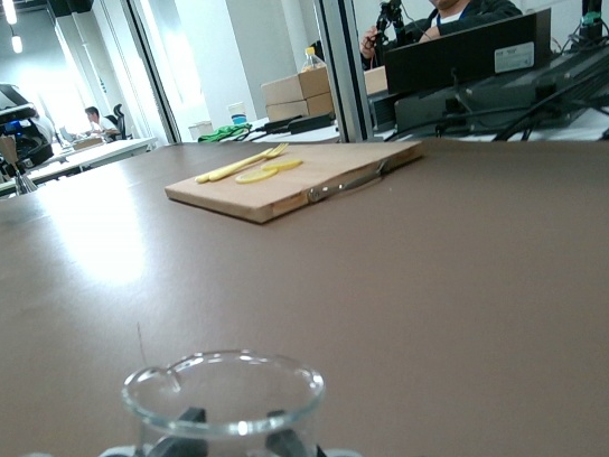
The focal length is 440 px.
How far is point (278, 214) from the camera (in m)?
0.449
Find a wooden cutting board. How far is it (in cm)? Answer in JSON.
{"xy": [329, 165], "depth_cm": 53.9}
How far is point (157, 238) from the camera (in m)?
0.509
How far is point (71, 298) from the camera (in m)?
0.394
